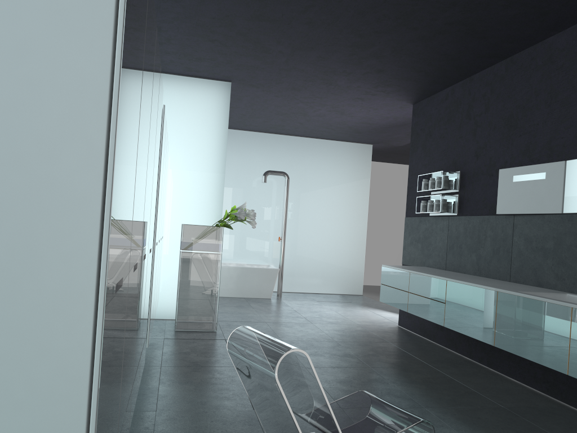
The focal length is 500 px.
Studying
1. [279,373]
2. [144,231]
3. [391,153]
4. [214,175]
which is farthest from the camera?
[391,153]

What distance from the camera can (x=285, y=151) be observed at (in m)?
12.0

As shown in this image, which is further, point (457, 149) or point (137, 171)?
point (457, 149)

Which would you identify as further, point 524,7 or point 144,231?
point 524,7

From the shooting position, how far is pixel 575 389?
4.77 m

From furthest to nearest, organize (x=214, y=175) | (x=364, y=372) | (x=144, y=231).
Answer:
(x=214, y=175)
(x=364, y=372)
(x=144, y=231)

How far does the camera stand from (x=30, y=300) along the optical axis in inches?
52.0

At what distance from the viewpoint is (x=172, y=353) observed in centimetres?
578

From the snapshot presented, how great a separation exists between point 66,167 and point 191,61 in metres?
6.14

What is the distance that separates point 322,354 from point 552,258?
2826 mm

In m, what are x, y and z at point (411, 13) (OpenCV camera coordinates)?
(1.25, -2.17, 5.08)

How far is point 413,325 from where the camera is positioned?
26.3 ft

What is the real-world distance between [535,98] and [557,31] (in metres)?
0.71

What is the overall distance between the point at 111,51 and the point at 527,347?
4.24 m

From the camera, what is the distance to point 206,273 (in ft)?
23.1

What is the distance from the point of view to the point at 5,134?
131 cm

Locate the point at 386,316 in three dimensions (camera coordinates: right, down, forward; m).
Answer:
(1.86, 1.68, 9.44)

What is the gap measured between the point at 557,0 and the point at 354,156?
7845 mm

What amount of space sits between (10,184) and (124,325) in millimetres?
844

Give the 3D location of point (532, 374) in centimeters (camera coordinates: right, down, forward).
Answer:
(261, 157, 534)

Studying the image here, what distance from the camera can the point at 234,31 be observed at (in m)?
5.86

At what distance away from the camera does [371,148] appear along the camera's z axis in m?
12.5
